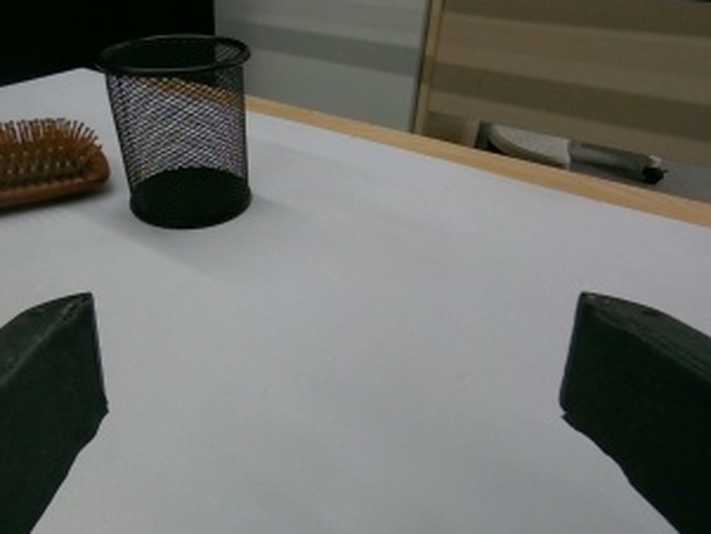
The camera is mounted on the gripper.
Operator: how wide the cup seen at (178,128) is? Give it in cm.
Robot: 7.5 centimeters
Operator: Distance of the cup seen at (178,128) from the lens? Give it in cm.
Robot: 29.2 centimeters
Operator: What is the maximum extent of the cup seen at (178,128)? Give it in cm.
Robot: 12.4 centimeters
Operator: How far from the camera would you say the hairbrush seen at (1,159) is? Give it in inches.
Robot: 13.5 inches
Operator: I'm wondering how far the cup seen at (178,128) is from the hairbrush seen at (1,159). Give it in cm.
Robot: 13.9 centimeters
